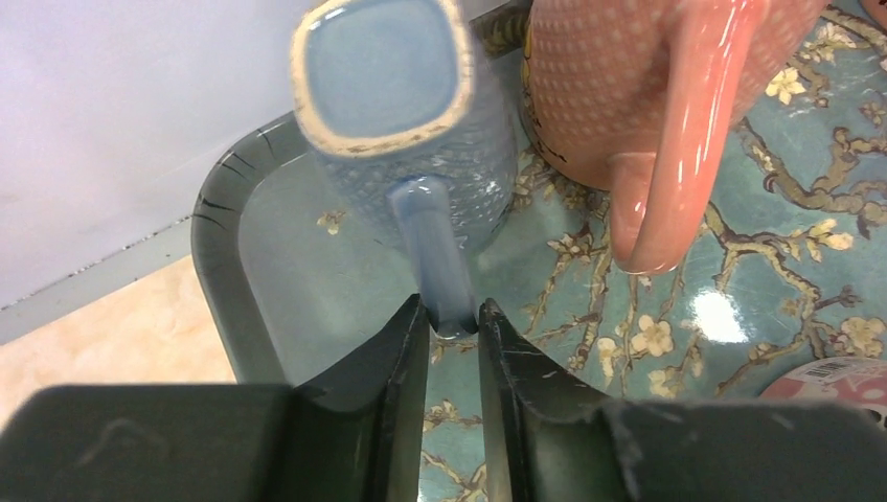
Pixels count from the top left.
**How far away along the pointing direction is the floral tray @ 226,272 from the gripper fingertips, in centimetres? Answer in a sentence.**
Depth-wise, along the approach, the floral tray @ 226,272 lies in front of the fingers by 3.2 centimetres.

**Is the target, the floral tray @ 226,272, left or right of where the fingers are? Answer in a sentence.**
To bring the tool in line with the floral tray @ 226,272, nudge it left.

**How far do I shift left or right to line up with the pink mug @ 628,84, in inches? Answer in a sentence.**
Seen from the wrist camera, the pink mug @ 628,84 is offset from the fingertips by 1.8 inches right.

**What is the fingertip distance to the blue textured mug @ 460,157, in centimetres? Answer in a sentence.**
Measured at the fingertips, my distance to the blue textured mug @ 460,157 is 5.3 centimetres.

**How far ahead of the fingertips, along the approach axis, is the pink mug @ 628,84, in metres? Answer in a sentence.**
Depth-wise, along the approach, the pink mug @ 628,84 lies in front of the fingers by 0.025 metres.

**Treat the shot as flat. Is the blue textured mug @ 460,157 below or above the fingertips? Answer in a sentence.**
The blue textured mug @ 460,157 appears above the fingertips in the shot.

